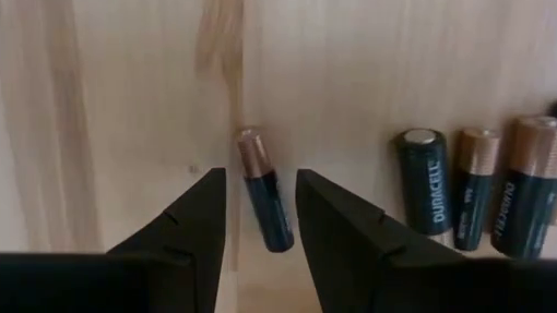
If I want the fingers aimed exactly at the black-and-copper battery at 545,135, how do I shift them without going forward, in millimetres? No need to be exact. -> right 87, up 13
